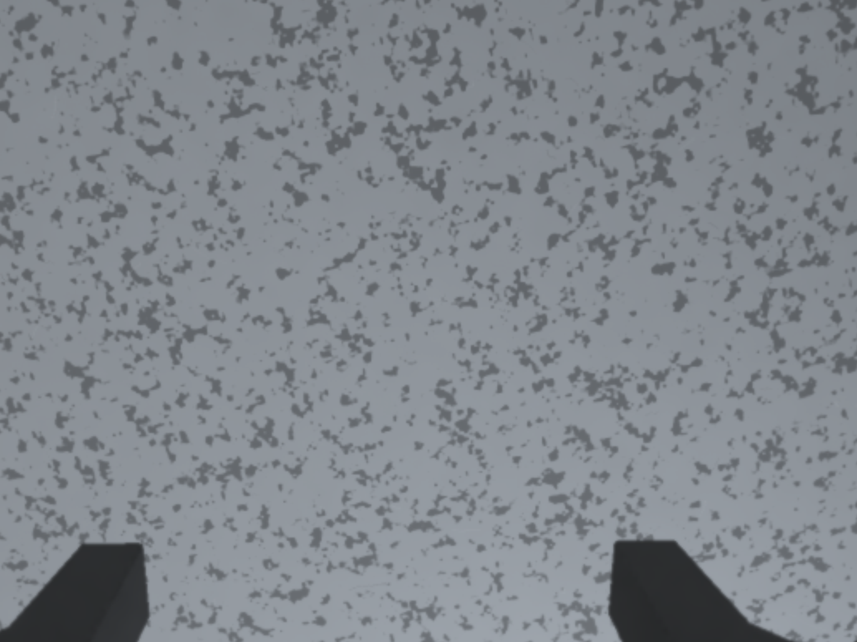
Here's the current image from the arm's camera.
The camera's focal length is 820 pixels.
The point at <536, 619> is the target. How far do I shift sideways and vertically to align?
2.5 in right and 4.9 in down
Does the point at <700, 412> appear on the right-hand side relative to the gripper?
yes
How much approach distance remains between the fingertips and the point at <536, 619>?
6.9 in
